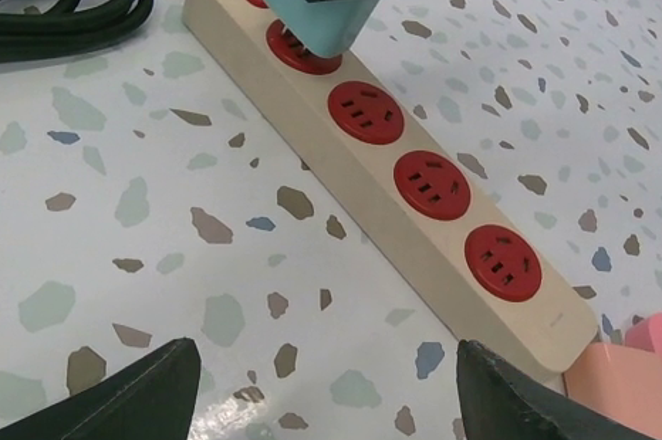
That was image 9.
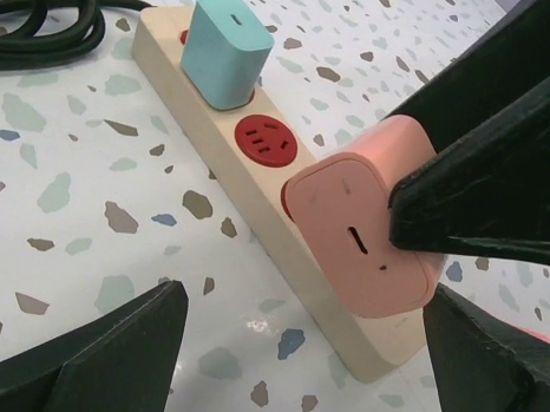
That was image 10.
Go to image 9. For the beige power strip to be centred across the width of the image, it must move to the left.
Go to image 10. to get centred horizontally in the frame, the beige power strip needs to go left.
